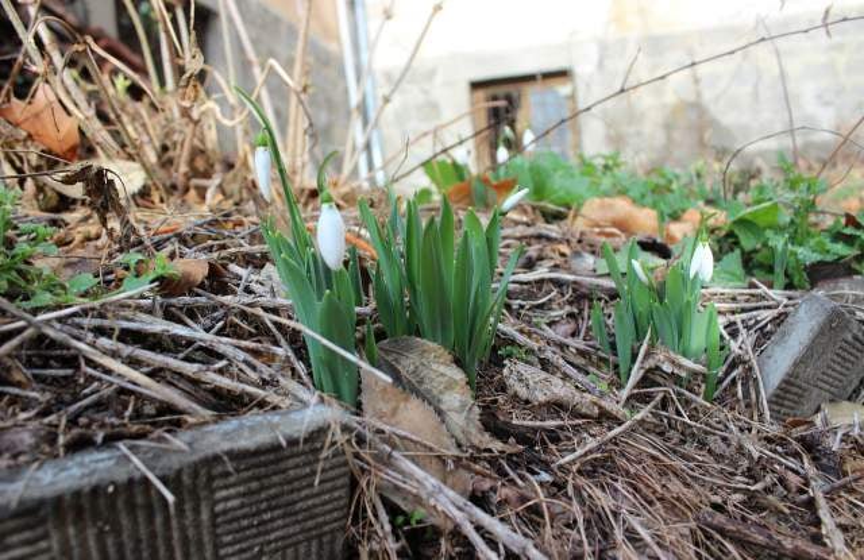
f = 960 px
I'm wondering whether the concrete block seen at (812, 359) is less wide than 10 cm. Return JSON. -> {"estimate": true}
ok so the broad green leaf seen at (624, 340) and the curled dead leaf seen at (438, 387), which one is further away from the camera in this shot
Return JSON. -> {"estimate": "broad green leaf"}
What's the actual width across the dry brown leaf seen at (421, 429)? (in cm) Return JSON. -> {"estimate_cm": 4.0}
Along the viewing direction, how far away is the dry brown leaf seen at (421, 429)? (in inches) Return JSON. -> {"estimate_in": 17.8}
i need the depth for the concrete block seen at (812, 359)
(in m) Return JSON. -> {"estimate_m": 0.588}
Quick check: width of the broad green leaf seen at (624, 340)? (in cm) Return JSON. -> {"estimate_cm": 1.0}
